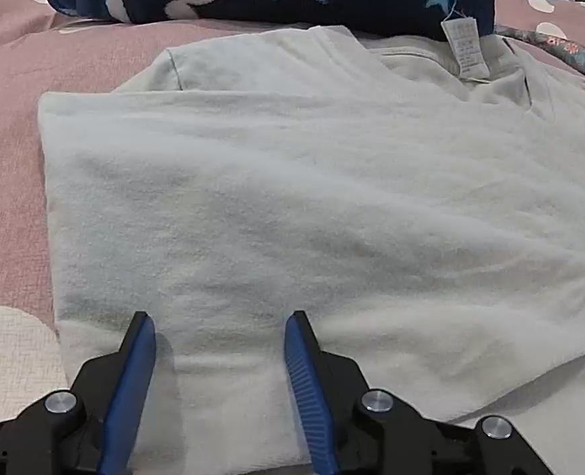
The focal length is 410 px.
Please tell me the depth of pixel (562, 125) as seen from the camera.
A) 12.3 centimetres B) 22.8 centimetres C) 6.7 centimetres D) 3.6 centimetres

B

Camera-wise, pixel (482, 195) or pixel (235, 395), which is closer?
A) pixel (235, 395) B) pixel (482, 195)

A

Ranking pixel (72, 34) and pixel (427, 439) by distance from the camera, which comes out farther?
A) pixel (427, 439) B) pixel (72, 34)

B

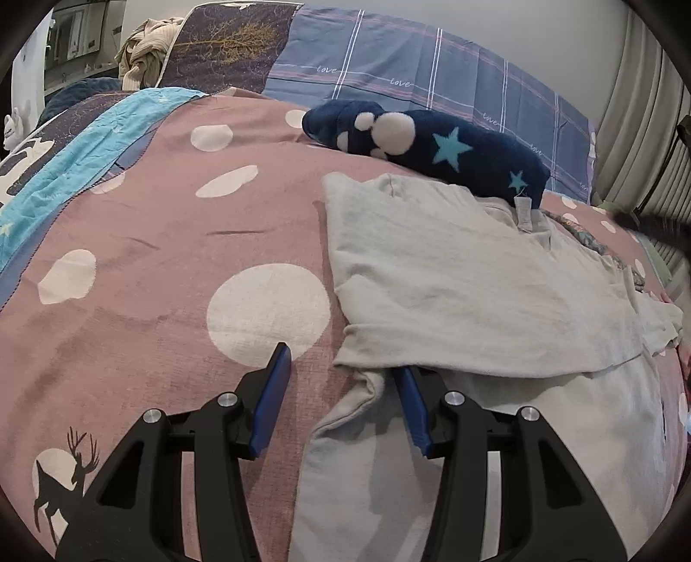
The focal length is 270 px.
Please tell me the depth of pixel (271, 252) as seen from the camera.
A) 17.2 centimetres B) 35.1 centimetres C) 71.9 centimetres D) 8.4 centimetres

A

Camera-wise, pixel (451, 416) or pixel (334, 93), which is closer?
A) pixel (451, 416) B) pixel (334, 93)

A

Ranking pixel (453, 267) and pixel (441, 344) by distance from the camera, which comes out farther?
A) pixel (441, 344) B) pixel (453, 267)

B

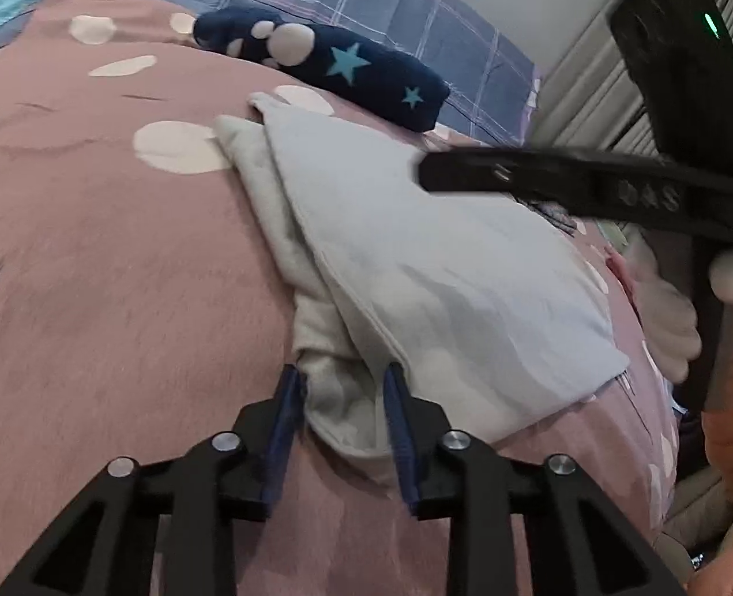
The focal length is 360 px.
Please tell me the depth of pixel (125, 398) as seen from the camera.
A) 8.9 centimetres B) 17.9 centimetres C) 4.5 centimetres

A

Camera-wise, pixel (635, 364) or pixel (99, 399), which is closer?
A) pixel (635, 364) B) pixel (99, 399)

B

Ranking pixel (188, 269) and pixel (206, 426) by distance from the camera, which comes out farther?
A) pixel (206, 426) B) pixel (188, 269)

B

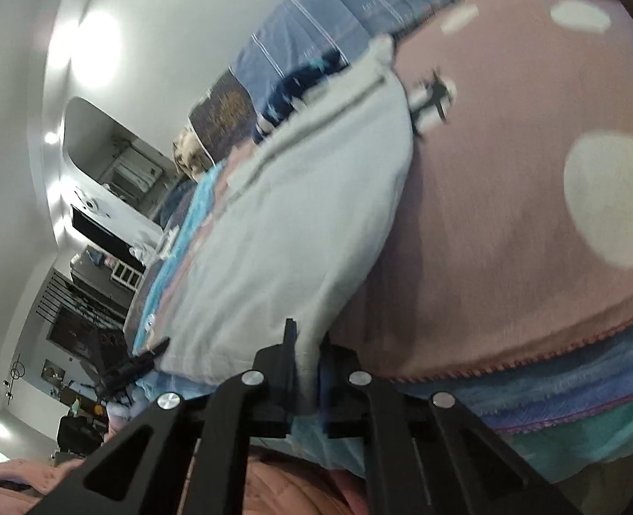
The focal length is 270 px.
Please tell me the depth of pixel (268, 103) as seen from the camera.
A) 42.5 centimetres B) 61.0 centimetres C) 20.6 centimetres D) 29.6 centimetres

B

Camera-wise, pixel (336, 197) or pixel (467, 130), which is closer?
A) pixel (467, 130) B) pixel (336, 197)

A

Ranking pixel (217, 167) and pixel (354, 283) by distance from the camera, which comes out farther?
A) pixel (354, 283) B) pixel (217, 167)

B

